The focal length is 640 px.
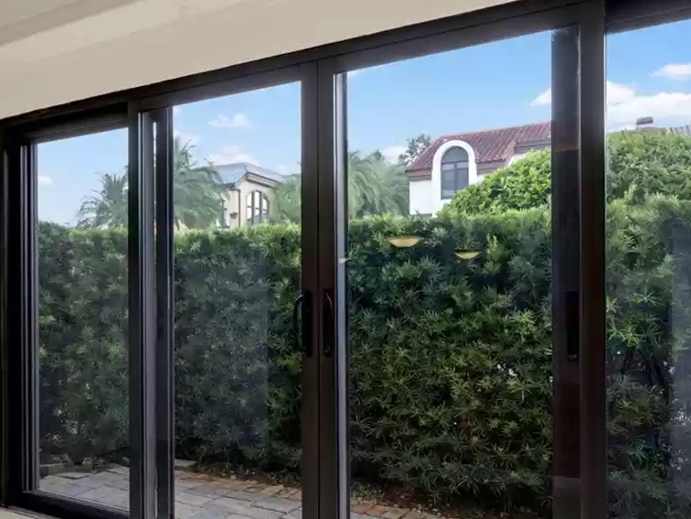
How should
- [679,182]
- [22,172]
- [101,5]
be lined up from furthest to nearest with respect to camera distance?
1. [22,172]
2. [101,5]
3. [679,182]

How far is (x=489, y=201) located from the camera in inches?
87.7

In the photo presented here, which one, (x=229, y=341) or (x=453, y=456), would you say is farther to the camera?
(x=229, y=341)

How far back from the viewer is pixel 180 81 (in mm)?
2730

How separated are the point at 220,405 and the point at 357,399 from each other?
2.19 feet

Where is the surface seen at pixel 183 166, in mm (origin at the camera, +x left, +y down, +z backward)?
(735, -413, -2812)

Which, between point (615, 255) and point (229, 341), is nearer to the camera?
point (615, 255)

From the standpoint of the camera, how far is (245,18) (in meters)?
2.54

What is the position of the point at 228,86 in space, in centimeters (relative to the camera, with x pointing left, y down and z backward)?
(50, -71, -266)

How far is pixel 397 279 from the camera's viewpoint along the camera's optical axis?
92.4 inches

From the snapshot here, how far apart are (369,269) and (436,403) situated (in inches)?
21.1

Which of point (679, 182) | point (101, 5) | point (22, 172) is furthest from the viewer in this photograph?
point (22, 172)

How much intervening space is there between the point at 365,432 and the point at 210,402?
74cm

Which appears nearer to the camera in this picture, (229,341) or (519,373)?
(519,373)

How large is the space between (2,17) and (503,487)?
9.91 ft

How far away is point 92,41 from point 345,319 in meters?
1.71

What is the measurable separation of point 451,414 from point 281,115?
1.32 m

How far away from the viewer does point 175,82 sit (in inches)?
108

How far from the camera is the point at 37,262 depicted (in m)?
3.25

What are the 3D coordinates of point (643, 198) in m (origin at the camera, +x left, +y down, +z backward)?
(-0.90, -0.18, -2.09)

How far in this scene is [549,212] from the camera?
7.06 ft

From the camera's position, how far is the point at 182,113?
111 inches

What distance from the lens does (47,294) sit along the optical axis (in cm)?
322
